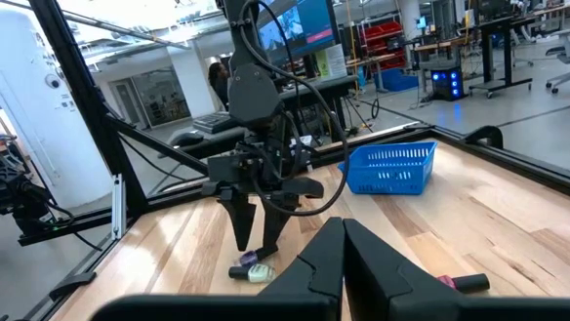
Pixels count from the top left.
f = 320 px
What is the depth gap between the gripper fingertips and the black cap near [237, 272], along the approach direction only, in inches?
I'd say 9.7 inches.
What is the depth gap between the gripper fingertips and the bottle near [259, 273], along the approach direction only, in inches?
I'd say 9.3 inches.
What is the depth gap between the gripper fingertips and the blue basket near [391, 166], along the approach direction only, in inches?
I'd say 15.5 inches.
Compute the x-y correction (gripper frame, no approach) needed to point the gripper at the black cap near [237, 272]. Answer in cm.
You'd move 11.1 centimeters left and 20.8 centimeters down.
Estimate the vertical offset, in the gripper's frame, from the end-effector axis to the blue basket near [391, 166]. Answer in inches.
You'd move 4.3 inches down.
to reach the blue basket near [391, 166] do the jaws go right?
yep
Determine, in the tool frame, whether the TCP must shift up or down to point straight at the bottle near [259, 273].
The gripper should go down.
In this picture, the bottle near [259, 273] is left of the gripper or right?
Confirmed: left.
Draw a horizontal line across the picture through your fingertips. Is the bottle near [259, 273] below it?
Yep.
